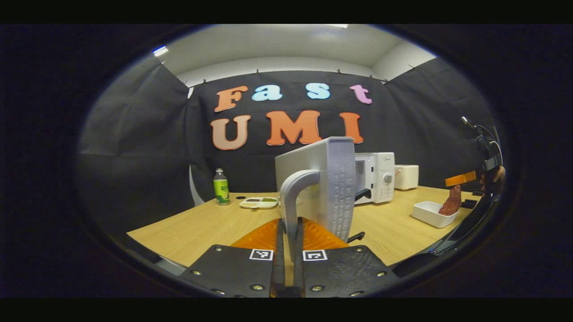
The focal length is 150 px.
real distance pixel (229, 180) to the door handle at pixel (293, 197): 944 millimeters.
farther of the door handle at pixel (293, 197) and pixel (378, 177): Pixel (378, 177).
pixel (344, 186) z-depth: 119 millimeters.
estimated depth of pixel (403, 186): 518 millimeters.
